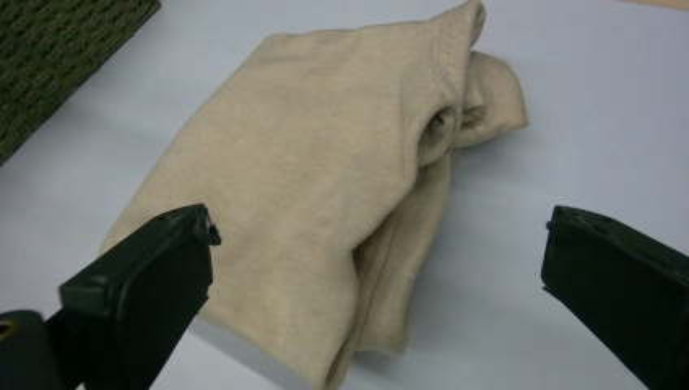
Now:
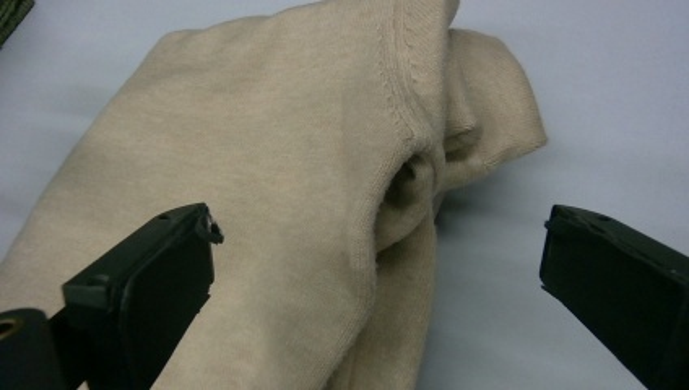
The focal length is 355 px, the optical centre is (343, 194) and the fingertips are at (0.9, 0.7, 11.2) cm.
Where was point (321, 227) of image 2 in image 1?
[381, 152]
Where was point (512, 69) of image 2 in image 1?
[511, 78]
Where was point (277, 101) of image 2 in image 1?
[353, 82]
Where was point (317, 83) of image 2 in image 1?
[383, 73]
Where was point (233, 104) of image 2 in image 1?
[322, 83]
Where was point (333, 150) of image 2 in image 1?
[392, 110]
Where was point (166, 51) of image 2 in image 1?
[273, 45]
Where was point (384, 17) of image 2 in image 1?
[432, 35]
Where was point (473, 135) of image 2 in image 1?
[480, 111]
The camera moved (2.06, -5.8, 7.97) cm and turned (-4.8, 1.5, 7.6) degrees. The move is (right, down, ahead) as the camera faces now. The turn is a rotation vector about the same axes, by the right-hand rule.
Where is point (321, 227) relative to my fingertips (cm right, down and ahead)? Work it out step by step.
In image 1: (381, 152)
Lens distortion: small
Corrected for the turn = (381, 152) rotated by (4.8, -1.5, -7.6) degrees = (364, 118)
Parallax in y = 118 - 227 = -109 px
Pixels from centre = 118 - 194 = -76 px
Depth = (focal length * move down - pixels from centre * move ahead) / parallax = (355 * (-5.8) - (-76) * 7.97) / (-109) = (-2059 - (-605.72)) / (-109) = -1453.28 / (-109) = 13.3 cm
Right of the camera = (x - centre x) * depth / focal length = (321 - 343) * 13.3 / 355 = -0.8 cm
Down from the camera = (y - centre y) * depth / focal length = (227 - 194) * 13.3 / 355 = 1.2 cm
From the fingertips = (right, down, depth) - fingertips = (-0.8, 1.2, 13.3) - (0.9, 0.7, 11.2) = (-1.7, 0.5, 2.1) cm
Is that point where the fingertips would close? no
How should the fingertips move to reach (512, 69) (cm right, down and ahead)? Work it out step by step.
In image 1: (511, 78)
Lens distortion: small
Corrected for the turn = (511, 78) rotated by (4.8, -1.5, -7.6) degrees = (486, 24)
Parallax in y = 24 - 69 = -45 px
Pixels from centre = 24 - 194 = -170 px
Depth = (focal length * move down - pixels from centre * move ahead) / parallax = (355 * (-5.8) - (-170) * 7.97) / (-45) = (-2059 - (-1354.9)) / (-45) = -704.1 / (-45) = 15.6 cm
Right of the camera = (x - centre x) * depth / focal length = (512 - 343) * 15.6 / 355 = 7.4 cm
Down from the camera = (y - centre y) * depth / focal length = (69 - 194) * 15.6 / 355 = -5.5 cm
From the fingertips = (right, down, depth) - fingertips = (7.4, -5.5, 15.6) - (0.9, 0.7, 11.2) = (6.5, -6.2, 4.4) cm
Is that point where the fingertips would close? no
